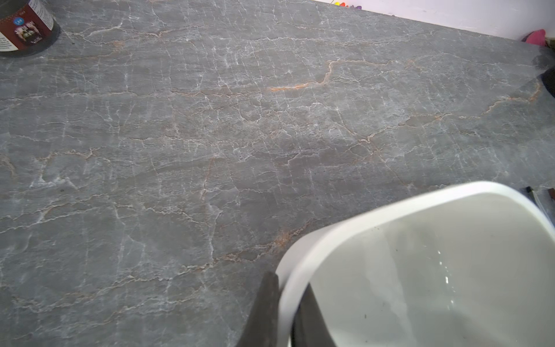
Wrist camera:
Say whether the spot at [134, 278] is located less than 0.3 meters from the camera that shot this. Yes or no? yes
Say whether the spot at [448, 120] is located less than 0.4 meters from the camera that shot this. Yes or no? yes
Say whether the spot at [204, 238] is located less than 0.4 meters from the camera that shot this. Yes or no? yes
Say whether the spot at [55, 167] is located less than 0.33 meters from the camera that shot this. Yes or no? yes
